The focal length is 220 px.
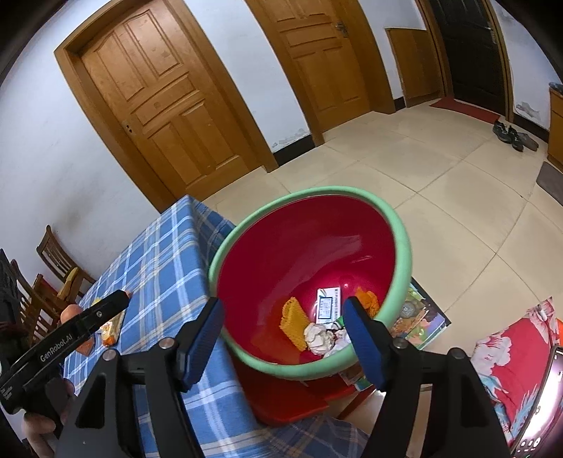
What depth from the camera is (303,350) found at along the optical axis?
37.4 cm

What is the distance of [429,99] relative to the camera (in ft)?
5.180

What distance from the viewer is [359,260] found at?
374 mm

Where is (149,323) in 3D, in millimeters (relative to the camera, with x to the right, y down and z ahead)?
(-174, 102, 231)

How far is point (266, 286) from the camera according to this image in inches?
14.84

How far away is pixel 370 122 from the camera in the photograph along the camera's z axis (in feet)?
5.244

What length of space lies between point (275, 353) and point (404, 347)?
0.276 meters

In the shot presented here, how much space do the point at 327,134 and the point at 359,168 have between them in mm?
702

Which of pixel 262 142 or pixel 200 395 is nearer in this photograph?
pixel 200 395

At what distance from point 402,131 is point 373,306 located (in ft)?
5.187

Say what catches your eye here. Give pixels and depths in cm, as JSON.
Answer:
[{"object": "wrapper", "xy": [368, 298], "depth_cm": 39.2}]

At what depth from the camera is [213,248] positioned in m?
0.442

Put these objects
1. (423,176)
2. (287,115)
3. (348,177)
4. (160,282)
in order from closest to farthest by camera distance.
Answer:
(160,282) < (423,176) < (348,177) < (287,115)

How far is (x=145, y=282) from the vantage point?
0.294 m

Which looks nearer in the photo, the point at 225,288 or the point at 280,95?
the point at 225,288

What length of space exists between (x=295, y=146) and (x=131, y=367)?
5.612ft

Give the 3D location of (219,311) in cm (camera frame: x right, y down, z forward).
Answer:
(-3.3, 3.5, 10.8)

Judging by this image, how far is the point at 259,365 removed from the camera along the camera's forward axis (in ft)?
0.602
